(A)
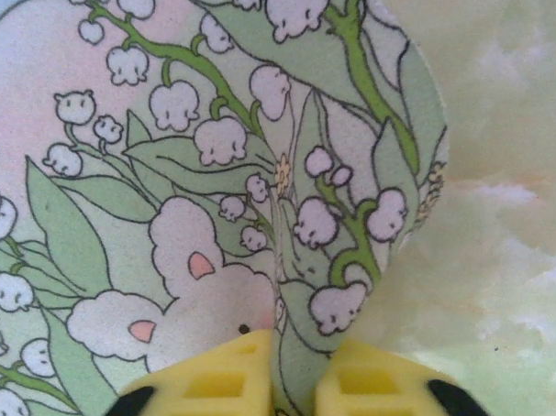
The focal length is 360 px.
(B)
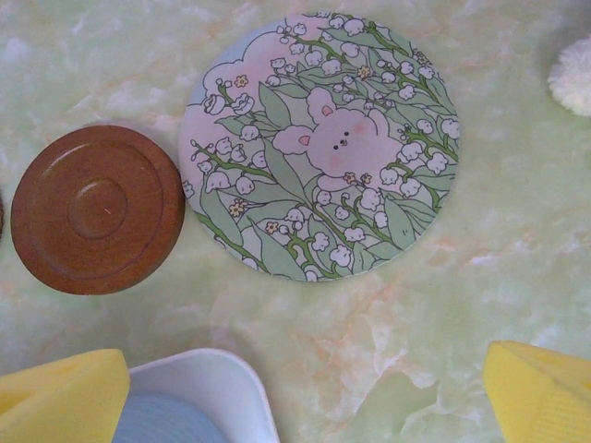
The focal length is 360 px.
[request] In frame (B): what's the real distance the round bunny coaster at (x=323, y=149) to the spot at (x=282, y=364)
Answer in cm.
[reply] 13.3
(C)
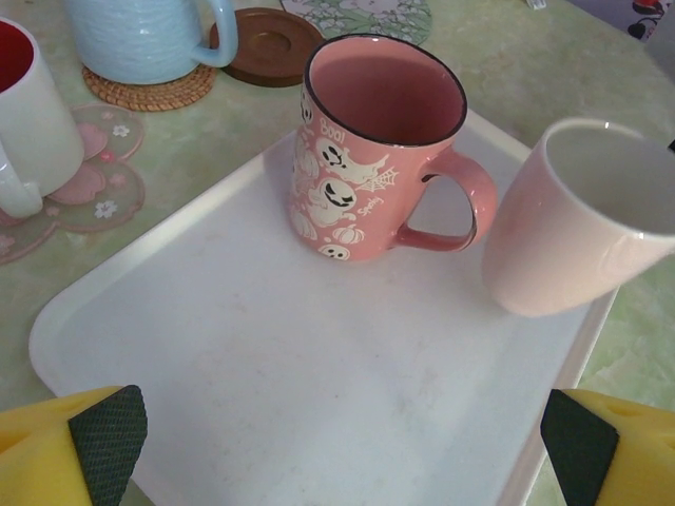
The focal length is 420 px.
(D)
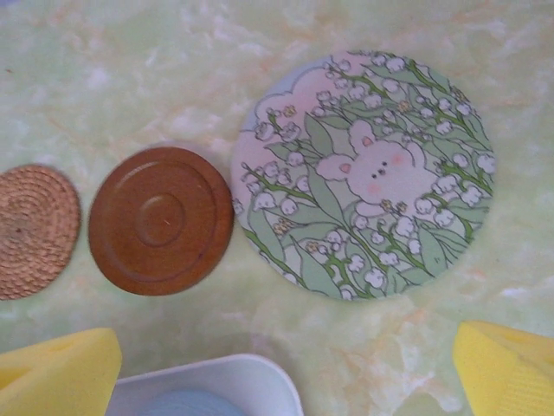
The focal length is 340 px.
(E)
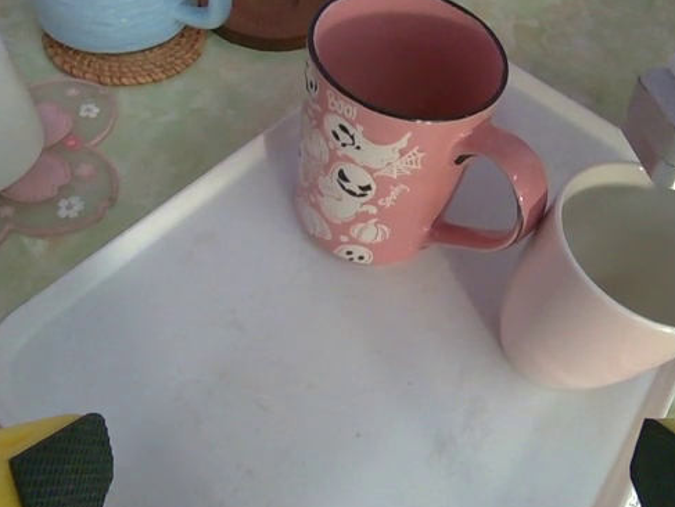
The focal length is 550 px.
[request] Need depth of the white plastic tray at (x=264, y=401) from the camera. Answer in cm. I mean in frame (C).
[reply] 23.5
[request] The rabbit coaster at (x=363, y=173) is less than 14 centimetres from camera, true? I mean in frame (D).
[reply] Nope
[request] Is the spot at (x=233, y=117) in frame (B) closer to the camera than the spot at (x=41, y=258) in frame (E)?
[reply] Yep
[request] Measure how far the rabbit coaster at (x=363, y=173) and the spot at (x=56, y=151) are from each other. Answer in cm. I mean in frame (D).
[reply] 25.1
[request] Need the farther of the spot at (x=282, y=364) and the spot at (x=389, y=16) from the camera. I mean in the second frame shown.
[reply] spot at (x=389, y=16)
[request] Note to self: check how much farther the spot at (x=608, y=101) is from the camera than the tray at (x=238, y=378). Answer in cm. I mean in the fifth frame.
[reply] 14.3
